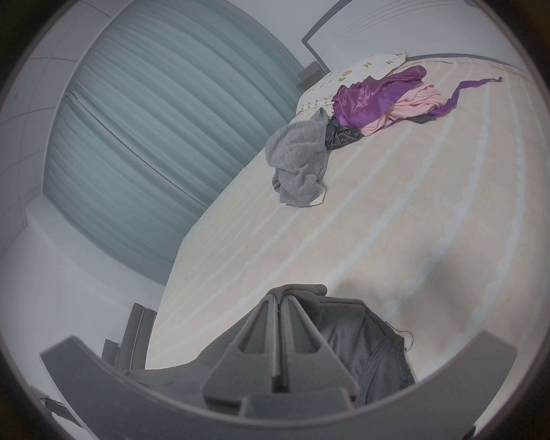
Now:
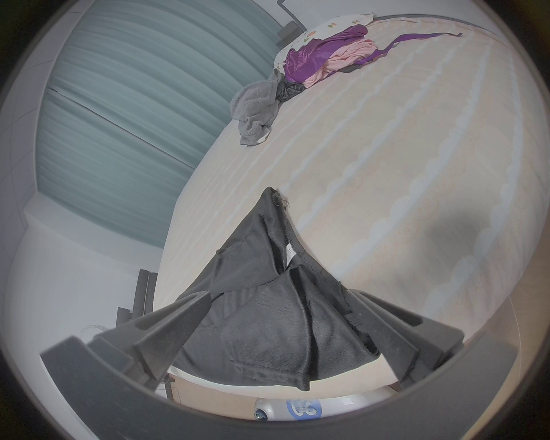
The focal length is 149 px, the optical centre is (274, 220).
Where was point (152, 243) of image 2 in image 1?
[151, 278]
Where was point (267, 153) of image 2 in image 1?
[334, 228]
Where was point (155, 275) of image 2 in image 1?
[152, 314]
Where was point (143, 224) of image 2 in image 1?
[145, 256]
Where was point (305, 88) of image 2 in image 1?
[363, 135]
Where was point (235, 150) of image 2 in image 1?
[266, 204]
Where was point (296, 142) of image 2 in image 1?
[393, 224]
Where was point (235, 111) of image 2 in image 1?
[273, 155]
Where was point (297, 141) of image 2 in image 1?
[393, 223]
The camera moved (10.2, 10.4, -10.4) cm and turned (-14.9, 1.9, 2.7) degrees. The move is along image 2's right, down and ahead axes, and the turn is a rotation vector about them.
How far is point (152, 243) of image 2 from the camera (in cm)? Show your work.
In image 1: (151, 278)
Lens distortion: too large to triangulate
Depth ≈ 197.5 cm
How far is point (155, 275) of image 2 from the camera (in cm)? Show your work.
In image 1: (152, 314)
Lens distortion: too large to triangulate
Depth ≈ 179.9 cm
